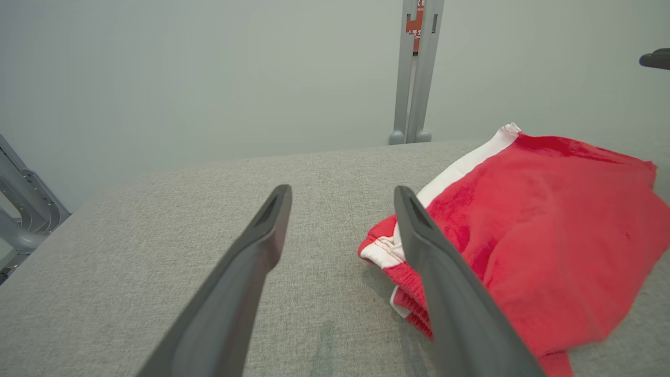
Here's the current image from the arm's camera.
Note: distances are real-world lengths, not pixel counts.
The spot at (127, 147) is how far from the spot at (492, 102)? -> 929 millimeters.
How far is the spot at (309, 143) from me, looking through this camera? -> 671 millimeters.
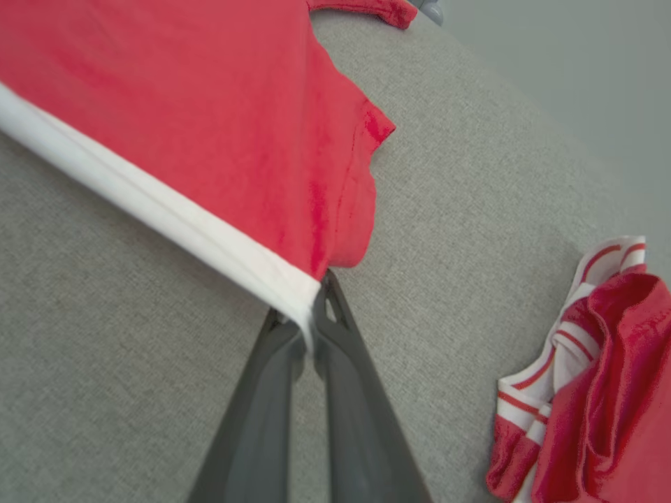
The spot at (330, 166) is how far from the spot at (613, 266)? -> 178 millimeters.
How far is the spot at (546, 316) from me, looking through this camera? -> 212 millimeters.
